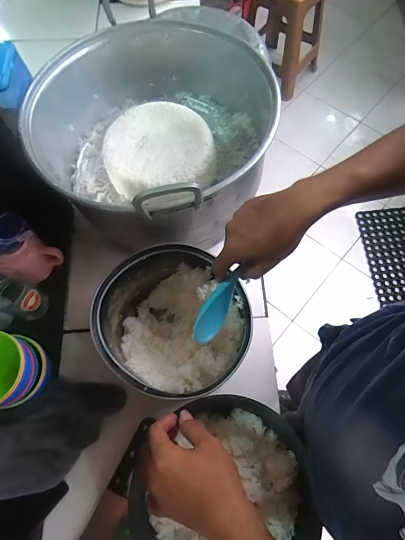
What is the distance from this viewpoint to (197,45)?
0.67m

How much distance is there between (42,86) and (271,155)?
142.5cm

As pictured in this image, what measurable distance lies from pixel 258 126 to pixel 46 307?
1.831 ft

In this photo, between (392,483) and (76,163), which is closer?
(392,483)

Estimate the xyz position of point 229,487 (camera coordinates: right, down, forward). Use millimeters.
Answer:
(25, 201, 281)

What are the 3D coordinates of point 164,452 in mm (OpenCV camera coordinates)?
(-36, 177, 302)

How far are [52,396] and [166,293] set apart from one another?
10.36 inches

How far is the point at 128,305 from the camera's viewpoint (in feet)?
1.94

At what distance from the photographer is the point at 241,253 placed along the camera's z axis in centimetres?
35.2

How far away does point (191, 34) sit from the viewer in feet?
2.15

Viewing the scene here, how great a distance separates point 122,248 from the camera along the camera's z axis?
0.66 meters

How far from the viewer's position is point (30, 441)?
53.5 cm

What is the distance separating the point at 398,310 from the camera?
39.6 centimetres

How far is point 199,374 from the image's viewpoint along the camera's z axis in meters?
0.51

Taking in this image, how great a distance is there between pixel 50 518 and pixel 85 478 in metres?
0.07

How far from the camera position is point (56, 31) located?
1136 millimetres

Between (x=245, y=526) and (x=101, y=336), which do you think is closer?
(x=245, y=526)

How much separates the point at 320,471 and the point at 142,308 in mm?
409

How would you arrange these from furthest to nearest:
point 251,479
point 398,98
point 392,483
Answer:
1. point 398,98
2. point 251,479
3. point 392,483

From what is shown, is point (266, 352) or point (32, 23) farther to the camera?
point (32, 23)

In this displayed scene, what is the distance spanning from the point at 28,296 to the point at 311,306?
1.25 m

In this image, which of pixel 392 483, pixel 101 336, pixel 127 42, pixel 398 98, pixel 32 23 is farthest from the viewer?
pixel 398 98

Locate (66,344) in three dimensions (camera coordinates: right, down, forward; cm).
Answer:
(-26.1, 14.7, 63.7)
